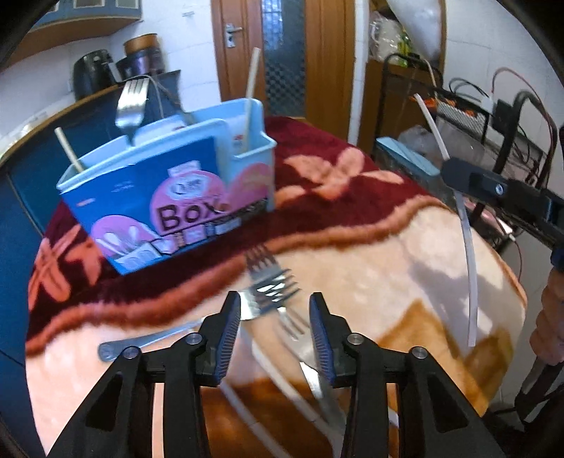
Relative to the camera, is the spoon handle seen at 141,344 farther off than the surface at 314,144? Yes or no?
No.
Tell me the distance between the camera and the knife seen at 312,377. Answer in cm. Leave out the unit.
11.8
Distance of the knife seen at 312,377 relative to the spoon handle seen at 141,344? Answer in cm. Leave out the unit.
12.7
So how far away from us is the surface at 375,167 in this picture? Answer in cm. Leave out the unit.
32.9
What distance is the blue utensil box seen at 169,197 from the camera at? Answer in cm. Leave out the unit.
14.3
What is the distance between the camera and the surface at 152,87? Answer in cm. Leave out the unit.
80.8
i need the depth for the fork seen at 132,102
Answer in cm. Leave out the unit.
13.5
